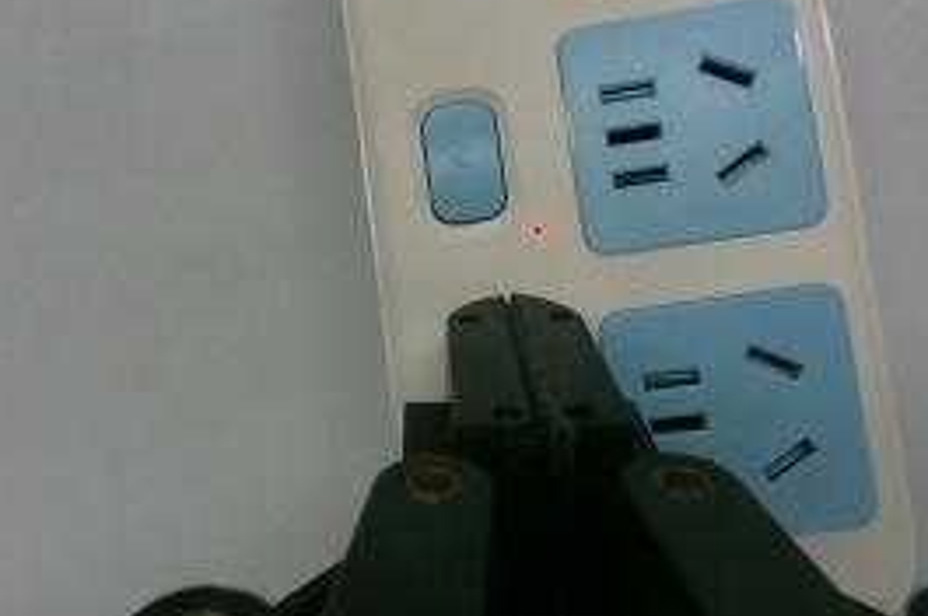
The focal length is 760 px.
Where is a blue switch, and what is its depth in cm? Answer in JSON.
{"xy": [464, 162], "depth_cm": 11.3}
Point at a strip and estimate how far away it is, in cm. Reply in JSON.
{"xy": [684, 134], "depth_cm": 10.9}
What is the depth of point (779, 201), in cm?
10.7
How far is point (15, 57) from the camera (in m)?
0.156
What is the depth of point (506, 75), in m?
0.113
